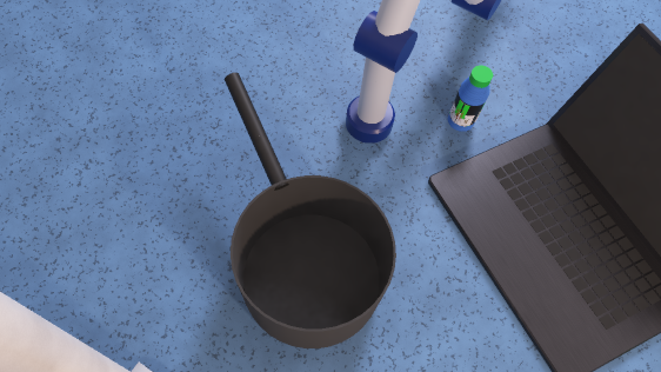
Question: depth from camera for pixel x=281, y=278
Answer: 0.766 m.

Question: how far between the laptop located at x=629, y=211 and pixel x=361, y=257
Answer: 0.387 m.

Question: How far away from the viewer does pixel x=599, y=223 sit?
Answer: 0.820 m.

